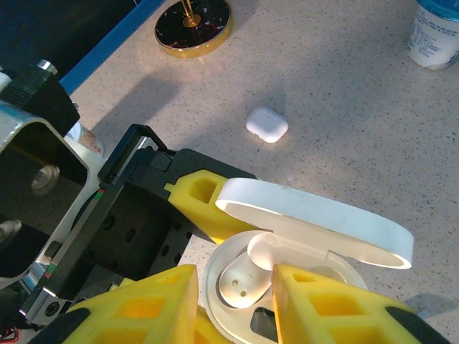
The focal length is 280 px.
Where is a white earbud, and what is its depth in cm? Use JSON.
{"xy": [240, 279], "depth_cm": 9.8}
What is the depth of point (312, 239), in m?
0.095
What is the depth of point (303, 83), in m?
0.447
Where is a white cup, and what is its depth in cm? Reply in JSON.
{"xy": [435, 29], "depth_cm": 35.6}
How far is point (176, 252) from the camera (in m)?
0.164
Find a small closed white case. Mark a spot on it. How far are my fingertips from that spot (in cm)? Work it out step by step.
Where the fingertips would meet: at (234, 279), depth ≈ 9.3 cm
Small closed white case: at (267, 122), depth ≈ 40.6 cm
Ahead = object depth - fingertip depth = 40.6 - 9.3 = 31.3 cm
Right of the fingertips ≈ 5.1 cm
Down from the fingertips ≈ -11.0 cm
Straight-line distance = √(ahead² + right² + down²) = √(31.3² + 5.1² + (-11.0)²) = 33.6 cm
